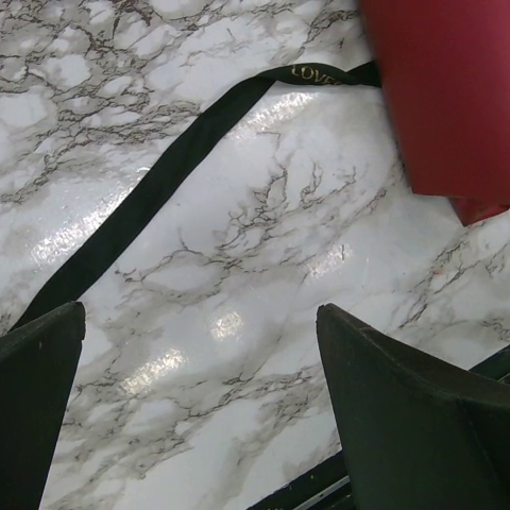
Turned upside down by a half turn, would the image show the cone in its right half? no
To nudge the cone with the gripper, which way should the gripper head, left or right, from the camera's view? right
